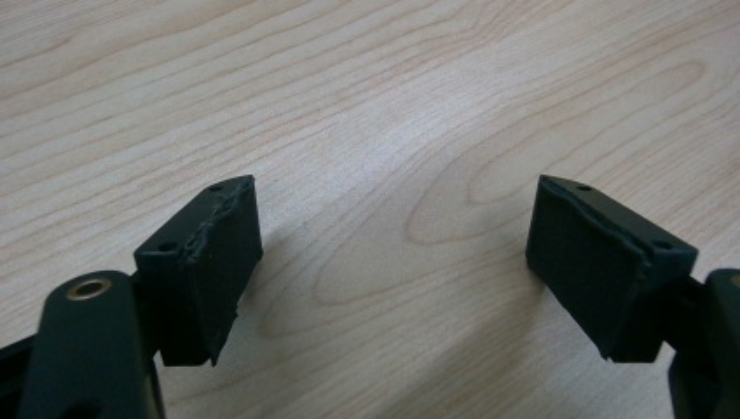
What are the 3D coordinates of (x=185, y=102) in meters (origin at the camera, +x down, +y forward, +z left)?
(-0.036, 0.126, 0.062)

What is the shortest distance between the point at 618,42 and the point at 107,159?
0.597 feet

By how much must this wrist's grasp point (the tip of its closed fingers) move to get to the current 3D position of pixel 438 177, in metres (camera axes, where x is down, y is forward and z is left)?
(-0.012, 0.004, -0.011)

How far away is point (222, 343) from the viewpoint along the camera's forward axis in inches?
2.92

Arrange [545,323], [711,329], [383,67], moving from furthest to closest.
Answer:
1. [383,67]
2. [545,323]
3. [711,329]

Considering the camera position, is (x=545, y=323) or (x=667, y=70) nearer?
(x=545, y=323)

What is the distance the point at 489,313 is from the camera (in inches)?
3.90

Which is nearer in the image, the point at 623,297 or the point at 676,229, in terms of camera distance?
the point at 623,297

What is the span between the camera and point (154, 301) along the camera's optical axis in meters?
0.07

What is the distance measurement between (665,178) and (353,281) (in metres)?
0.10

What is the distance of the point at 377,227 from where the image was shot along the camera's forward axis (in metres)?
0.11

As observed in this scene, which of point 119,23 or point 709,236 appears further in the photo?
point 119,23

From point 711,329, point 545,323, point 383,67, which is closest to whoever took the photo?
point 711,329

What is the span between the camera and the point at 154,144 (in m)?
0.12

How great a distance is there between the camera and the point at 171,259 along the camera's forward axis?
62mm

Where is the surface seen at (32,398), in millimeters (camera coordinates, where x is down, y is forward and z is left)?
(22, 45, 40)

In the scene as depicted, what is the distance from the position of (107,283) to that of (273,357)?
4.4cm

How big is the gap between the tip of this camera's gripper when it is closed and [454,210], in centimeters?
1.5

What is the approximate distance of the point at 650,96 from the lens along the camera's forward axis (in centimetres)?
12.9

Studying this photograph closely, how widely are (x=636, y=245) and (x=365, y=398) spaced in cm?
6.7

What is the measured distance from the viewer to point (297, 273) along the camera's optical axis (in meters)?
0.10

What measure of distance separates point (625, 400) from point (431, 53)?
0.391ft

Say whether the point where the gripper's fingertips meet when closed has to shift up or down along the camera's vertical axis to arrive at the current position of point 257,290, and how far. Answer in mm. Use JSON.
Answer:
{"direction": "down", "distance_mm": 20}

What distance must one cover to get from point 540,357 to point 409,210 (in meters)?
0.05

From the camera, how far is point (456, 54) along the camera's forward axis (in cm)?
13.6

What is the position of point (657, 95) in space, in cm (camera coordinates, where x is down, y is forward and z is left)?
(-4.0, 13.0, -9.9)

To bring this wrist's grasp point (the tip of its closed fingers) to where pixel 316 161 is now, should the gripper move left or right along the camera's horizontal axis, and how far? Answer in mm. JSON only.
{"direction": "left", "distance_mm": 26}
